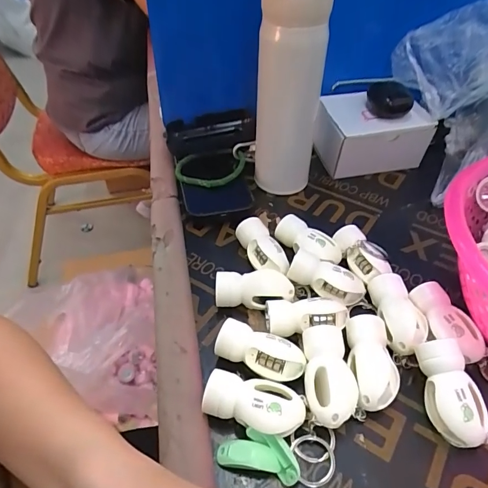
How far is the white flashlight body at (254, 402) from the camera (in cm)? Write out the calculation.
Edges: (204, 390), (305, 417)
True span: about 7.0 cm
Apparent span = sqrt((305 - 204)^2 + (417 - 390)^2) = 105 px
Focal length: about 390 px
Depth = focal length * true span / apparent span = 390 * 7.0 / 105 = 26.0 cm
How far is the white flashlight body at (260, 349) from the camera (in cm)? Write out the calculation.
Edges: (217, 335), (304, 369)
True span: about 7.0 cm
Apparent span = sqrt((304 - 217)^2 + (369 - 335)^2) = 93 px
Depth = focal length * true span / apparent span = 390 * 7.0 / 93 = 29.4 cm
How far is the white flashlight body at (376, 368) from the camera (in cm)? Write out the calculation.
Edges: (358, 315), (383, 409)
True span: about 7.2 cm
Apparent span = sqrt((383 - 358)^2 + (409 - 315)^2) = 97 px
Depth = focal length * true span / apparent span = 390 * 7.2 / 97 = 28.9 cm
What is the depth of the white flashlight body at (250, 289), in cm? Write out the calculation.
Edges: (215, 289), (294, 289)
True span: about 6.8 cm
Apparent span = 294 - 215 = 79 px
Depth = focal length * true span / apparent span = 390 * 6.8 / 79 = 33.6 cm
